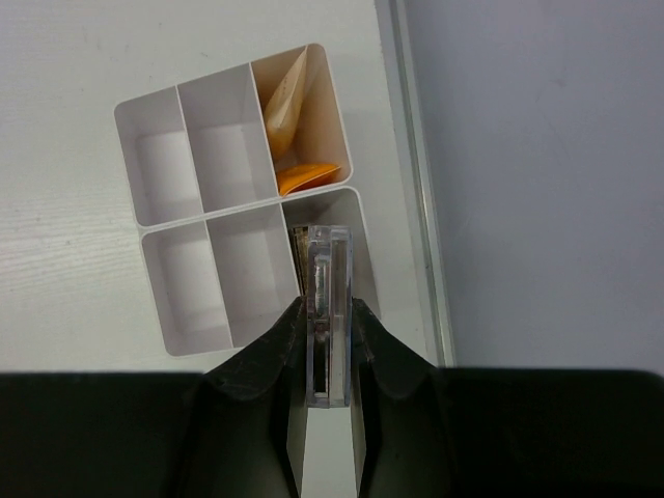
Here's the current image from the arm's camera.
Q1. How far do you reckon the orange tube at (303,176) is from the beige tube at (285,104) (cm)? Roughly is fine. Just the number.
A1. 5

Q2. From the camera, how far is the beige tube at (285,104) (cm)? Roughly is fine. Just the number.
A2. 25

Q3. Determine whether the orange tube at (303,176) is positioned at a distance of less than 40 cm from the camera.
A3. Yes

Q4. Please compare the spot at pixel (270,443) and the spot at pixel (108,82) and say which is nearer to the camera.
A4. spot at pixel (270,443)

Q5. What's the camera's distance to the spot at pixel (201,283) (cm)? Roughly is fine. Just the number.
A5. 36

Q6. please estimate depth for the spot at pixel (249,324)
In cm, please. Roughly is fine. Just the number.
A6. 37

